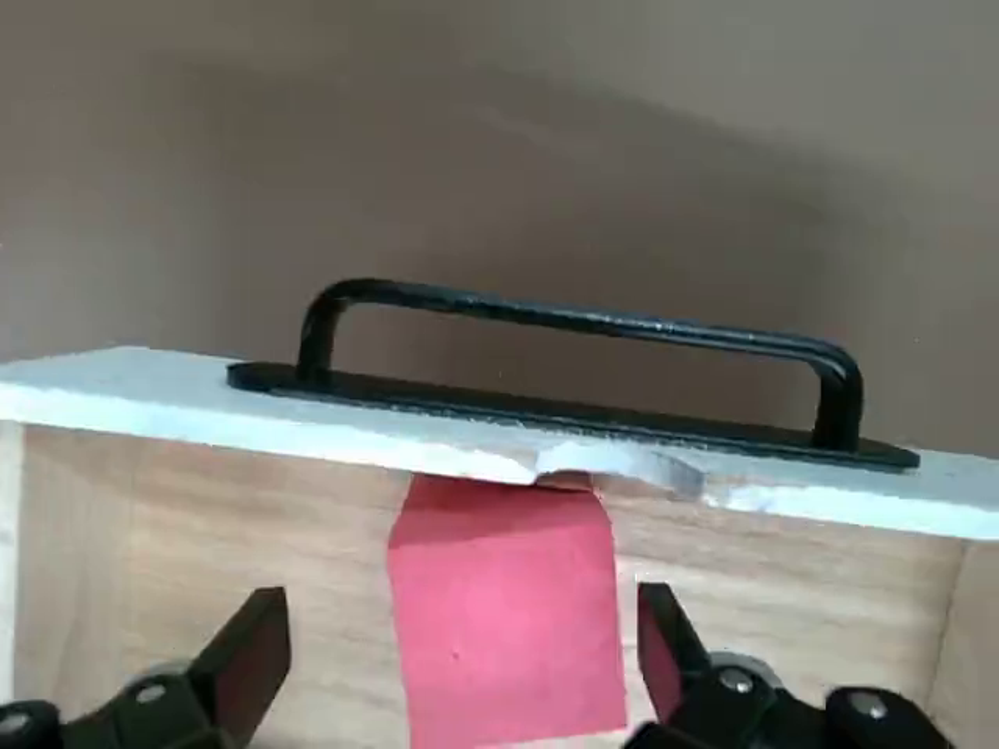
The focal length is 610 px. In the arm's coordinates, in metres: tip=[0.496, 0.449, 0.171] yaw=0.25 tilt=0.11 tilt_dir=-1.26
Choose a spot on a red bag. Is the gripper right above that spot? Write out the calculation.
Red bag: pixel (503, 607)
Spot straight below the gripper: (468, 587)
Gap right in the image ≈ 0.009 m
Gap up in the image ≈ -0.006 m
Image right, in the arm's axes = (cos(yaw), sin(yaw)) = (cos(0.25), sin(0.25)) = (0.969, 0.247)
Image up, in the arm's axes = (-sin(yaw), cos(yaw)) = (-0.247, 0.969)
Move = gap right * image right + gap up * image up = 0.009 * (0.969, 0.247) + (-0.006) * (-0.247, 0.969) = (0.010, -0.004) m
Goal = tip + move = (0.496, 0.449) + (0.010, -0.004) = (0.506, 0.445) m
Length of the move = sqrt(0.010^2 + (-0.004)^2) = 0.011 m
Lined up (within 0.02 m)? 0.011 < 0.02, so yes
